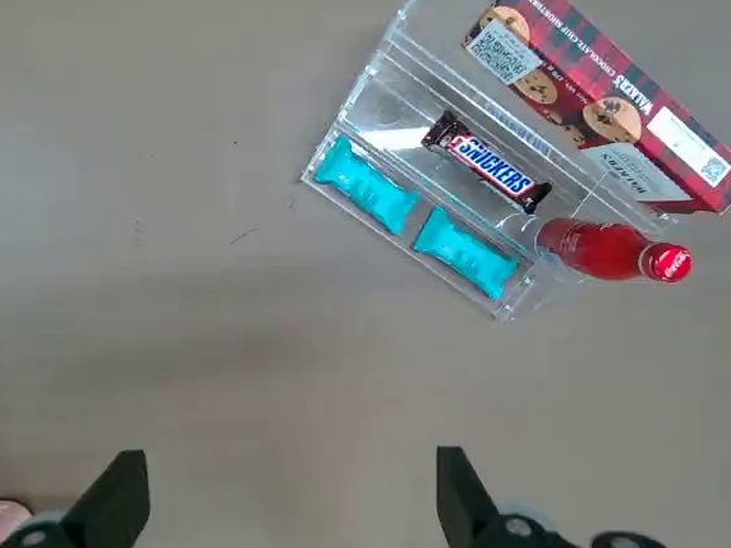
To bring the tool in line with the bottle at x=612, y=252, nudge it right.
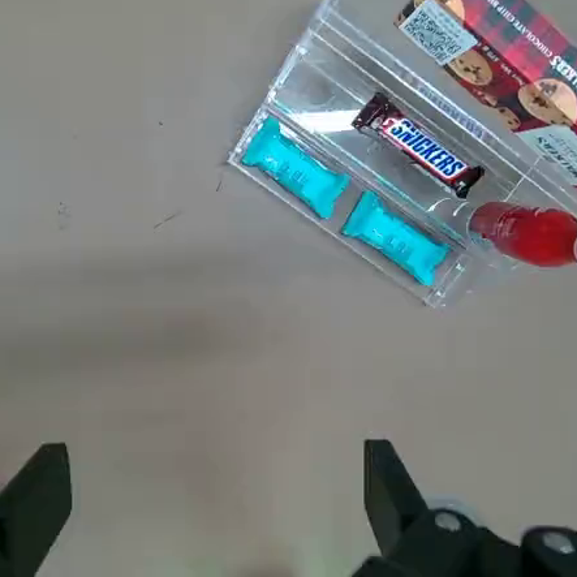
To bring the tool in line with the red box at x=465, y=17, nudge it right.
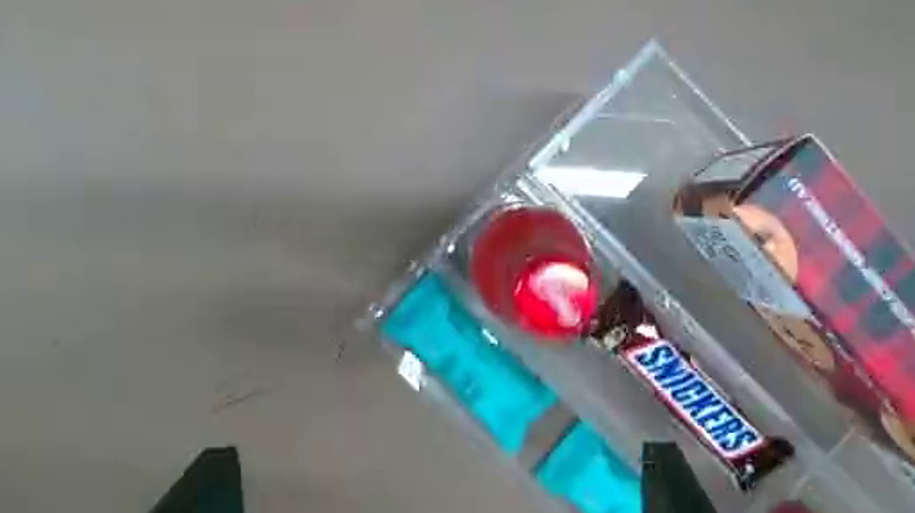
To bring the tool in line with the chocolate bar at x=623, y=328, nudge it right.
